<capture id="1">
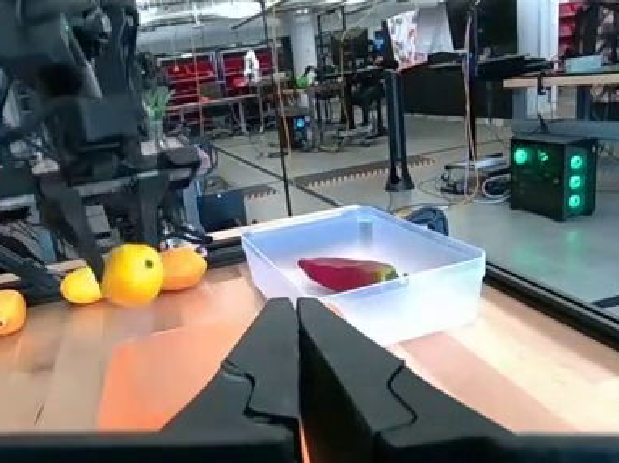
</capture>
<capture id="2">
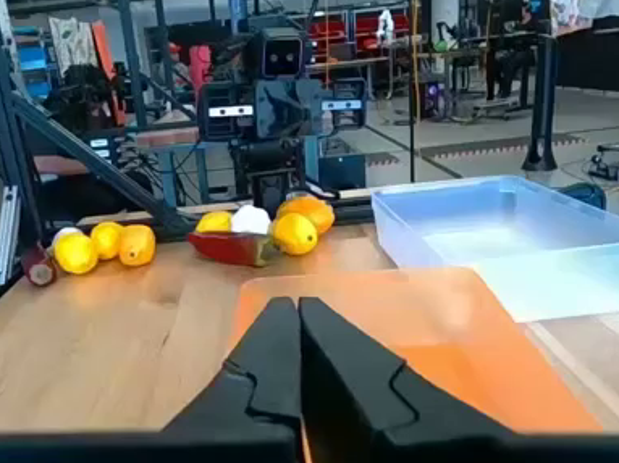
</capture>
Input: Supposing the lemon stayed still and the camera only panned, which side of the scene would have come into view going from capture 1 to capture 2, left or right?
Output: Left.
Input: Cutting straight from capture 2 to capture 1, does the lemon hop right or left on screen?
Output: Left.
